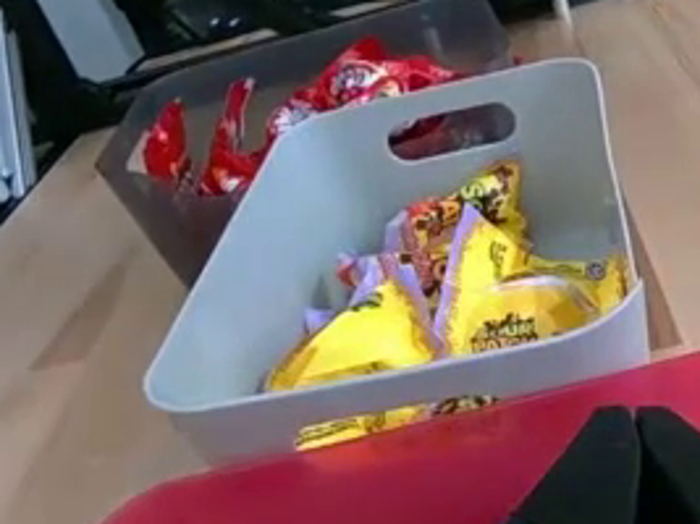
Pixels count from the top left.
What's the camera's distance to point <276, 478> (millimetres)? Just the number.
224
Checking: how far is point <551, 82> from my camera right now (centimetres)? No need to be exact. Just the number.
35
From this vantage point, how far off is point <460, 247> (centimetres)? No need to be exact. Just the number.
33
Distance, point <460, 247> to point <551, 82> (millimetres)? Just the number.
86
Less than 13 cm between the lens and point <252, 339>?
no
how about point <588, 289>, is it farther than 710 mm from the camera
no
